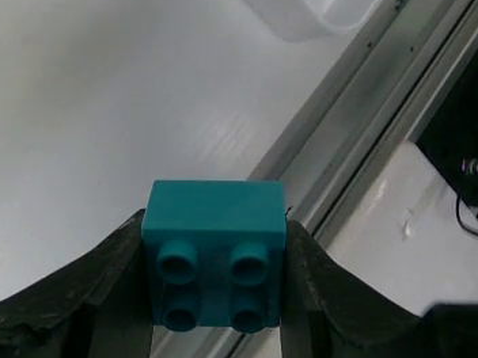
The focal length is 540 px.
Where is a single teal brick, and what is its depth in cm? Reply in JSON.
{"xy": [212, 251], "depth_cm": 12.3}
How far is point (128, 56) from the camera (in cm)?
25.3
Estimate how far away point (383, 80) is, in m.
0.344
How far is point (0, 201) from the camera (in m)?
0.233
